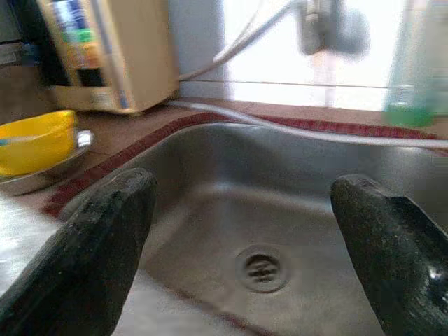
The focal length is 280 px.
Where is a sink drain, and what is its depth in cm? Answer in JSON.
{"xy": [260, 269], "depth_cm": 42.5}
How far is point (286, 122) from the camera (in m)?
0.451
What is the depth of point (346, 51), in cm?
43.5
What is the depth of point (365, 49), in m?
0.422
